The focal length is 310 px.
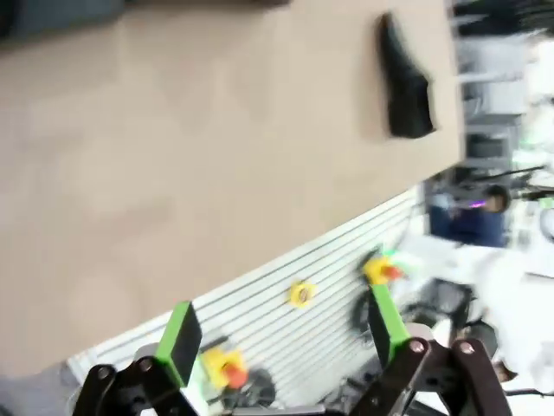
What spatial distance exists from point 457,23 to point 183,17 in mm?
3577

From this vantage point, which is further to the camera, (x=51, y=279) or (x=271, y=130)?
(x=271, y=130)

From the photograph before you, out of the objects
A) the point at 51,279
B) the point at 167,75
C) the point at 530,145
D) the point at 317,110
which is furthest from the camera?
the point at 530,145

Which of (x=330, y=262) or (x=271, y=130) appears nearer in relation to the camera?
(x=271, y=130)

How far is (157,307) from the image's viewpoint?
39.1cm

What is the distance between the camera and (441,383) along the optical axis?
0.288ft

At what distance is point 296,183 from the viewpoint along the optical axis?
50.1 cm

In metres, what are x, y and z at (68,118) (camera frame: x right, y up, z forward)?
(-0.239, 0.108, 0.291)

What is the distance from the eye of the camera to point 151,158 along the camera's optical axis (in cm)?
36.0

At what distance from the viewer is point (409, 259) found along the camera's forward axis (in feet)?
2.891

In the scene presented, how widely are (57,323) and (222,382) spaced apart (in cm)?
34.9

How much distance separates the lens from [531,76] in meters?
1.601

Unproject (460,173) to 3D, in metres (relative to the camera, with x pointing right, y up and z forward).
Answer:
(1.606, 0.347, 2.446)

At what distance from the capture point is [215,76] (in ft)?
1.277

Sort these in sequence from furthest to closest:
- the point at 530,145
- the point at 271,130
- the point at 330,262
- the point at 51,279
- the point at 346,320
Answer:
1. the point at 530,145
2. the point at 346,320
3. the point at 330,262
4. the point at 271,130
5. the point at 51,279

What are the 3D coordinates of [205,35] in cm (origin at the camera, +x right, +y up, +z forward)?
(-9.8, 23.8, 36.7)

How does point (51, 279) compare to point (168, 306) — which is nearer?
point (51, 279)

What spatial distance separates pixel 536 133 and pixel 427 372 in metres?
2.808

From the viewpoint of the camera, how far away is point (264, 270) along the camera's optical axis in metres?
0.665

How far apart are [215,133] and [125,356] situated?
434 mm

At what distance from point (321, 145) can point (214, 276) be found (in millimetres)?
274

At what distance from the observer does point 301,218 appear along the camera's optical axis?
520 mm

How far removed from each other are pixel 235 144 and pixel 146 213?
0.153m
